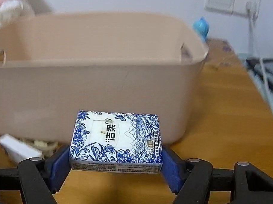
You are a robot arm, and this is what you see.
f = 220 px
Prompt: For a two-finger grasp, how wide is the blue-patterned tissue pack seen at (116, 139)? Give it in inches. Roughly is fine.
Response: Roughly 2 in.

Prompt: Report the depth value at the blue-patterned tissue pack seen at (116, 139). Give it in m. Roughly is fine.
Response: Roughly 0.14 m.

